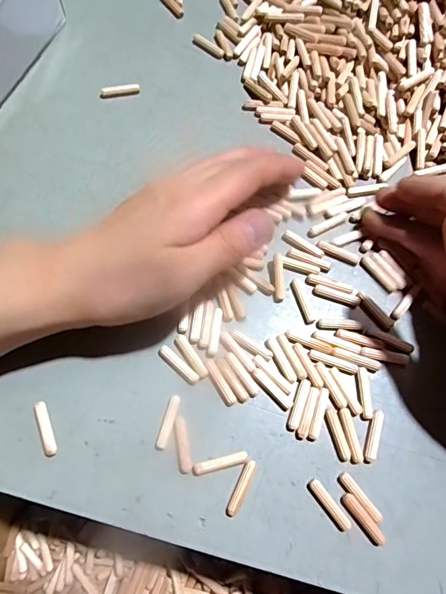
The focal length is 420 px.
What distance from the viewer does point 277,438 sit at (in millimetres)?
238

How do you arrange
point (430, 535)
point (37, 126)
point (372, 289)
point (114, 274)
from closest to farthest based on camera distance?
point (114, 274) → point (430, 535) → point (372, 289) → point (37, 126)

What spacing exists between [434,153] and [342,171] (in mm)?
69

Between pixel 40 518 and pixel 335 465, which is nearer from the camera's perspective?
pixel 335 465

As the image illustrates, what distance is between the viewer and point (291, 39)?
12.74 inches

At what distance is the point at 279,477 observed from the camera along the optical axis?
0.232m

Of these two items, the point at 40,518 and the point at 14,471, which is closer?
the point at 14,471

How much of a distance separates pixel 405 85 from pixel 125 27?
8.69 inches

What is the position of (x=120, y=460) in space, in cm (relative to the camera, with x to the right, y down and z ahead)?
(-5.7, 9.1, 23.1)

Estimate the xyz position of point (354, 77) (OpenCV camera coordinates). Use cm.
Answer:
(9.6, -16.0, 30.5)

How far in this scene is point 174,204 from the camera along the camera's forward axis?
0.213 meters

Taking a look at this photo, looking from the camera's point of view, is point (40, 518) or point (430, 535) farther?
point (40, 518)

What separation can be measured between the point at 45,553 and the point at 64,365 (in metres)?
0.183

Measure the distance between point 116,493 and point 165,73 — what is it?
29.8 cm

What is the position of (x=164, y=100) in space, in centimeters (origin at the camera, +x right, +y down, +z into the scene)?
(-4.4, -15.0, 31.7)

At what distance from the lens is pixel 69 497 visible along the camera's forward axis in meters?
0.225

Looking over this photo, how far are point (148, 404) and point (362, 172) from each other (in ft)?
0.700

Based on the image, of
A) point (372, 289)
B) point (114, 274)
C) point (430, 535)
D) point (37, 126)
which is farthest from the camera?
point (37, 126)

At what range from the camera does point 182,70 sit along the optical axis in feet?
1.076

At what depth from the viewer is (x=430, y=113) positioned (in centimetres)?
30.7

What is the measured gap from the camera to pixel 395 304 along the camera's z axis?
0.268 metres

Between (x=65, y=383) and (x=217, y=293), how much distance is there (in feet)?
0.340

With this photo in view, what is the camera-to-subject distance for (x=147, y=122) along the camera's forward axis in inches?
12.13
